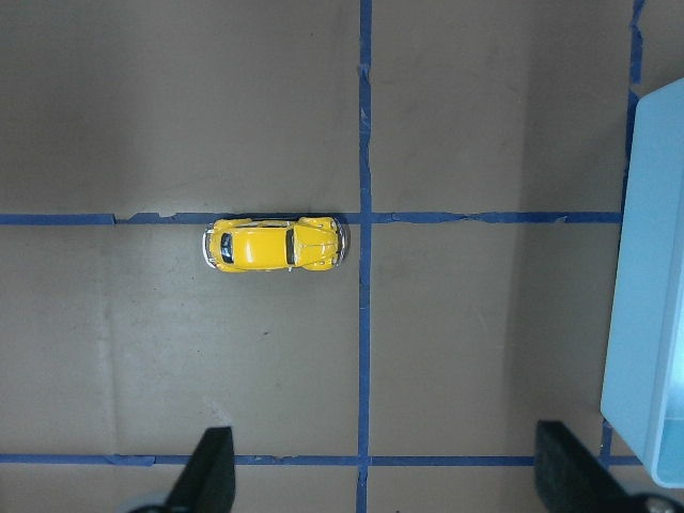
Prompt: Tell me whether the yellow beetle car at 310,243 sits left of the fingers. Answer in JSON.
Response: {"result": true}

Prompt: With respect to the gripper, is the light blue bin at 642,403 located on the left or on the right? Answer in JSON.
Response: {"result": "right"}

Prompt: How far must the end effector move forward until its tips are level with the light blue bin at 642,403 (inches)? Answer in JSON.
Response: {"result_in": 9}

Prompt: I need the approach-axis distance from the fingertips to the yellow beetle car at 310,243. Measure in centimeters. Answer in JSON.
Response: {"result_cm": 27}

